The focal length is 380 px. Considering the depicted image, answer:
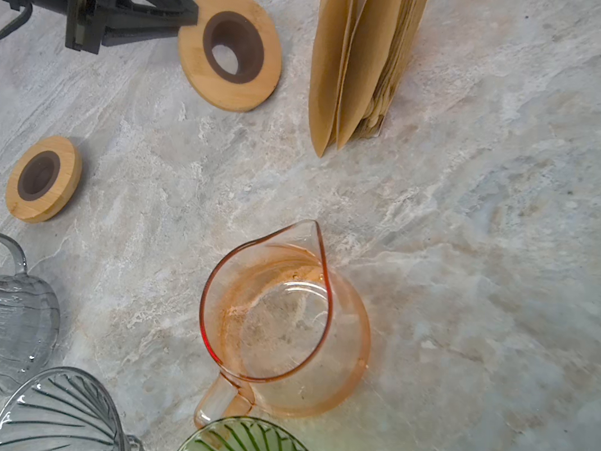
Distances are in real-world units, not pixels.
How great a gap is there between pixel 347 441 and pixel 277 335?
8.1 cm

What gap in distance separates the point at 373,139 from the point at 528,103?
4.15 inches

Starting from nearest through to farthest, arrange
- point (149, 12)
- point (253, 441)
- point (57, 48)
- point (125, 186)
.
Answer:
1. point (253, 441)
2. point (149, 12)
3. point (125, 186)
4. point (57, 48)

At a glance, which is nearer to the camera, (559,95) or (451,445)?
(451,445)

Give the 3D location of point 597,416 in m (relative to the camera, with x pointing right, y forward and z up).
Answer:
(0.156, 0.232, -0.098)

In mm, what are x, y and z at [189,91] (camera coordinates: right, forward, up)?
(-125, 412, 137)

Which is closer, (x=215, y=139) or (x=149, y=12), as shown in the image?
(x=149, y=12)

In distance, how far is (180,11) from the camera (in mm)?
321

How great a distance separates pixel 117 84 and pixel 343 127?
30.9 centimetres

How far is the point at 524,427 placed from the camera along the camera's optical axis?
23.5cm

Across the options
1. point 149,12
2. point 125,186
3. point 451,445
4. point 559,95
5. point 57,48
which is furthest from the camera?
point 57,48

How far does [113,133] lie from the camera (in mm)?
415

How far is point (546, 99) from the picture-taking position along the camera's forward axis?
0.32m

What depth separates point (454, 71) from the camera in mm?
347

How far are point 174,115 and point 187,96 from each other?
0.084ft

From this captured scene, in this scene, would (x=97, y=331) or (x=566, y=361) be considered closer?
(x=566, y=361)

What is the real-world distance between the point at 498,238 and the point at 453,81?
0.13m

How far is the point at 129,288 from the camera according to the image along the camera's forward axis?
12.81 inches

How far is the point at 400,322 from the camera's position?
0.27m

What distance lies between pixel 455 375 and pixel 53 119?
51.5 centimetres

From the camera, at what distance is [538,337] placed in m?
0.25

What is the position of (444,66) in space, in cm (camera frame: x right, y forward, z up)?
(11.0, 35.0, 11.9)

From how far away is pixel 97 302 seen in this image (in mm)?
325
